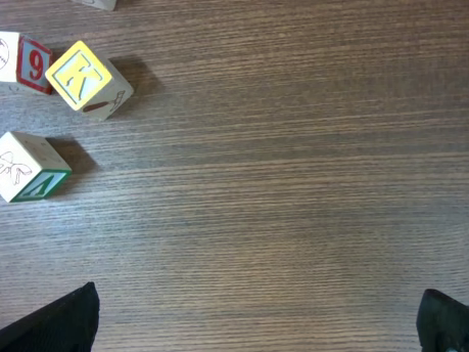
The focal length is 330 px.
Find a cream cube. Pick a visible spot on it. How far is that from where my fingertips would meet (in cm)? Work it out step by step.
Where the fingertips would meet: at (257, 305), depth: about 9.5 cm
Cream cube: at (8, 59), depth: about 19.0 cm
Ahead = object depth - fingertip depth = 19.0 - 9.5 = 9.5 cm
Right of the fingertips: about -14.5 cm
Down from the fingertips: about -10.6 cm
Straight-line distance = sqrt(ahead^2 + right^2 + down^2) = sqrt(9.5^2 + (-14.5)^2 + (-10.6)^2) = 20.3 cm
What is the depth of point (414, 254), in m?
0.207
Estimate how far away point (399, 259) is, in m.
0.208
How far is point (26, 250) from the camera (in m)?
0.221
